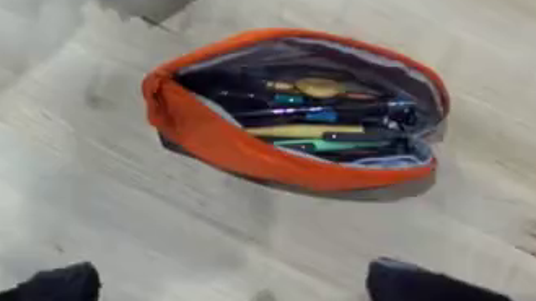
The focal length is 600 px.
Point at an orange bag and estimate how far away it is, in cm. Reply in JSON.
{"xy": [194, 122], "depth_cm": 42.8}
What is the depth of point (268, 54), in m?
0.430
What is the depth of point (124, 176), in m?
0.507
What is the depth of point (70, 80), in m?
0.519
